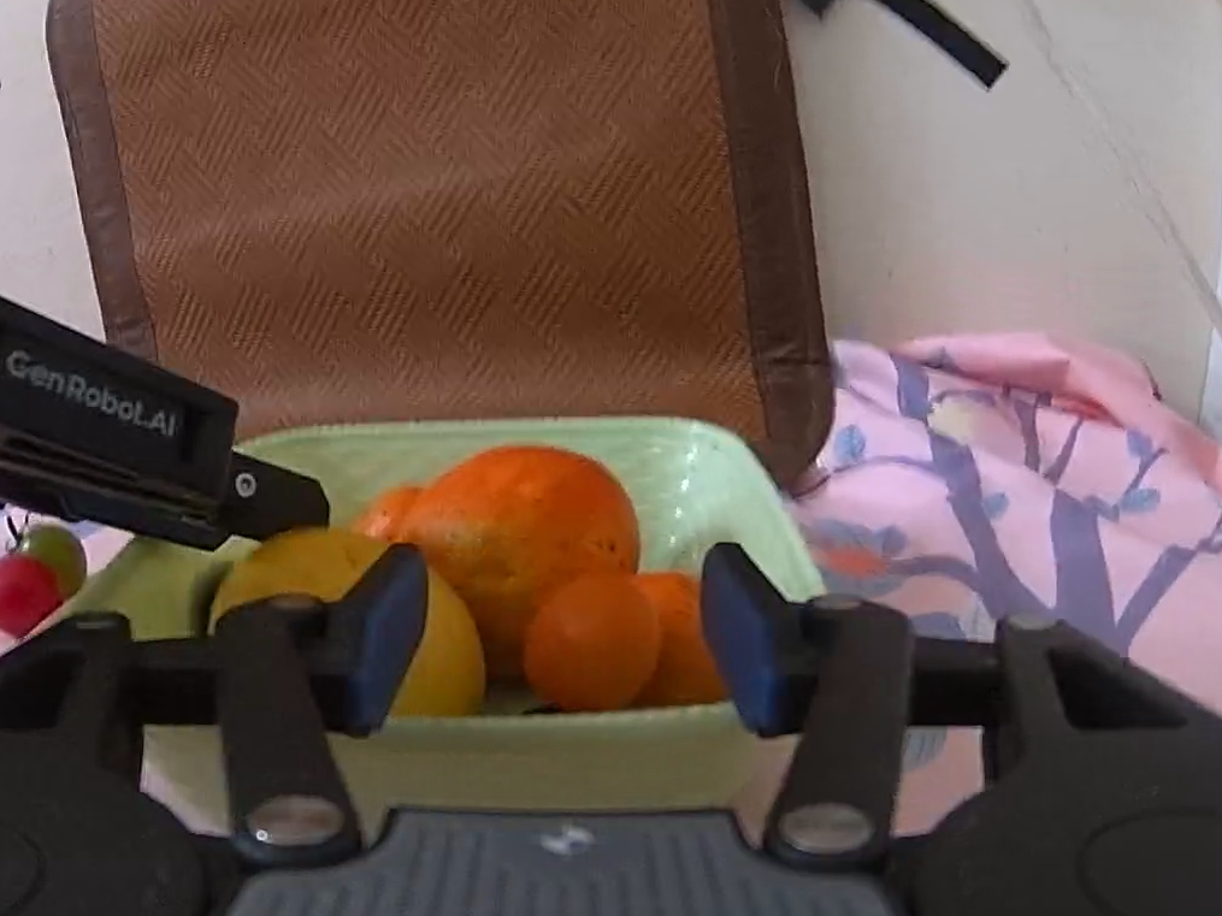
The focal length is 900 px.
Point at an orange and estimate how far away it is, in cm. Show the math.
Position in the image: (596, 630)
Edges: (524, 642), (660, 642)
Apparent size = 660 − 524 = 136 px
Actual size ≈ 3.1 cm
Depth = focal length × actual size ÷ apparent size = 900 × 3.1 ÷ 136 = 20.5 cm
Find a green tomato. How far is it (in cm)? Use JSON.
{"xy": [48, 543], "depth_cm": 28.7}
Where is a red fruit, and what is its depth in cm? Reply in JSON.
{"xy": [15, 591], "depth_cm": 25.8}
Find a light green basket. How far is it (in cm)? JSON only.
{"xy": [697, 489], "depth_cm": 29.0}
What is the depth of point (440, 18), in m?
0.412
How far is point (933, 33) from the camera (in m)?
0.403
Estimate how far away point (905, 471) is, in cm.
35.6
